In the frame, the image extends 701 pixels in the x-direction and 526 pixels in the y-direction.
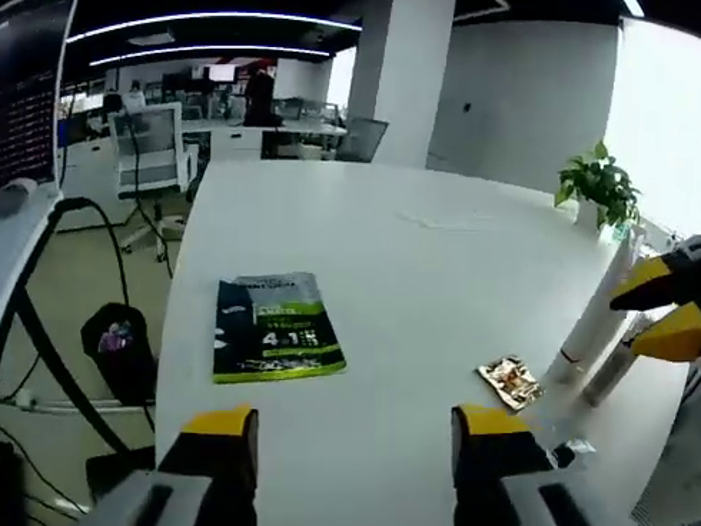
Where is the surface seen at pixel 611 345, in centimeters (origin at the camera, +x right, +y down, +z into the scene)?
(40.2, 12.3, 32.1)

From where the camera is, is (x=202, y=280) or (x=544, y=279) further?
(x=544, y=279)

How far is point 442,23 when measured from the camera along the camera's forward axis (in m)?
2.356

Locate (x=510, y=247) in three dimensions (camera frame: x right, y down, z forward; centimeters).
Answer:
(34.4, -3.5, 58.7)

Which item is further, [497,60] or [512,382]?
[497,60]

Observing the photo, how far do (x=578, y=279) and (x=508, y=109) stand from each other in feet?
9.950

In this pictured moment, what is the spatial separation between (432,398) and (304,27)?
5693mm

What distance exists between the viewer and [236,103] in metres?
2.701

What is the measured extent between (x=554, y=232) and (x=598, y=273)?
0.263 metres

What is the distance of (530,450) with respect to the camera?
0.209ft

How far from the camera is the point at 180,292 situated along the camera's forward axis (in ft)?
1.030

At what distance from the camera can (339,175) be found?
0.898 m

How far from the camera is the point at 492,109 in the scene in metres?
2.871

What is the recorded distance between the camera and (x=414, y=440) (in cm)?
20.0

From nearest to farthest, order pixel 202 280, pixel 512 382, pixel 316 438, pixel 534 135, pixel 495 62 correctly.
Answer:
1. pixel 316 438
2. pixel 512 382
3. pixel 202 280
4. pixel 534 135
5. pixel 495 62

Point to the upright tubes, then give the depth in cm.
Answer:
(588, 338), 22.8 cm

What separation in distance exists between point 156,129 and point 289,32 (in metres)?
4.204

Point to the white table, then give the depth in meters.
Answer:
(381, 273), 0.412 meters

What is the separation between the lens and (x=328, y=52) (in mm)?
4566
